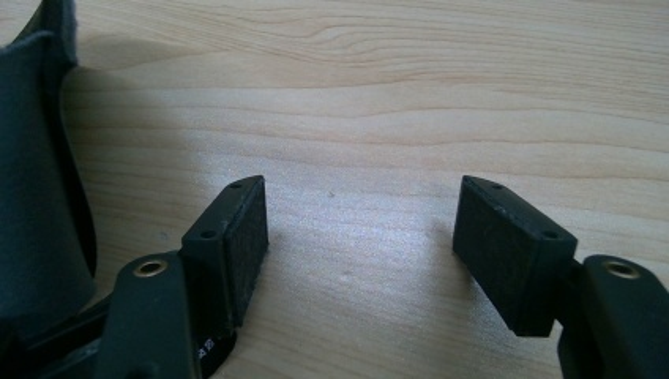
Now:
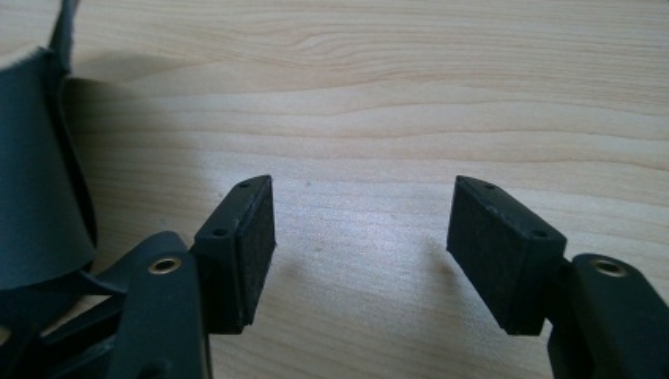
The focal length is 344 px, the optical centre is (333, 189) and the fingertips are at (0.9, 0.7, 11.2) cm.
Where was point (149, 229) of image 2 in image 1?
[148, 244]
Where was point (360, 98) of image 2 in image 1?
[385, 100]
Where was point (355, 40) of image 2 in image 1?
[377, 34]
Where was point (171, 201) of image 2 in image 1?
[173, 211]
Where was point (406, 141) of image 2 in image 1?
[437, 149]
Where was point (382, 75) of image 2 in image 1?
[408, 74]
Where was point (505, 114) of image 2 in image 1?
[542, 123]
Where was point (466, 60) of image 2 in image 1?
[497, 62]
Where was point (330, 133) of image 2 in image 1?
[354, 138]
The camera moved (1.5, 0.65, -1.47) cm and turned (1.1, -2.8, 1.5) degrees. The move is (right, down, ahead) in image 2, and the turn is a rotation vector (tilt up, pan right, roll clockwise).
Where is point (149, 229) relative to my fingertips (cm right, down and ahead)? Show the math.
Same point in image 1: (148, 244)
Lens distortion: small
Corrected for the turn = (148, 244) rotated by (-1.1, 2.8, -1.5) degrees = (170, 254)
Parallax in y = 254 - 229 = 25 px
Pixels from centre = 254 - 189 = 65 px
Depth = (focal length · move down - pixels from centre · move ahead) / parallax = (344 · 0.65 - 65 · (-1.47)) / 25 = (223.6 - (-95.55)) / 25 = 319.15 / 25 = 12.8 cm
Right of the camera = (x - centre x) · depth / focal length = (149 - 333) · 12.8 / 344 = -6.8 cm
Down from the camera = (y - centre y) · depth / focal length = (229 - 189) · 12.8 / 344 = 1.5 cm
Offset = (right, down, depth) - fingertips = (-6.8, 1.5, 12.8) - (0.9, 0.7, 11.2) = (-7.7, 0.8, 1.6) cm
If I closed now, would that point be between the fingertips? no
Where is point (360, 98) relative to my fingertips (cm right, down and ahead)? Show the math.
Same point in image 1: (385, 100)
Lens distortion: small
Corrected for the turn = (385, 100) rotated by (-1.1, 2.8, -1.5) degrees = (400, 105)
Parallax in x = 400 - 360 = 40 px
Pixels from centre = 400 - 333 = 67 px
Depth = (focal length · move right - pixels from centre · move ahead) / parallax = (344 · 1.5 - 67 · (-1.47)) / 40 = (516 - (-98.49)) / 40 = 614.49 / 40 = 15.4 cm
Right of the camera = (x - centre x) · depth / focal length = (360 - 333) · 15.4 / 344 = 1.2 cm
Down from the camera = (y - centre y) · depth / focal length = (98 - 189) · 15.4 / 344 = -4.1 cm
Offset = (right, down, depth) - fingertips = (1.2, -4.1, 15.4) - (0.9, 0.7, 11.2) = (0.3, -4.8, 4.2) cm
If I closed now, would that point be between the fingertips? no
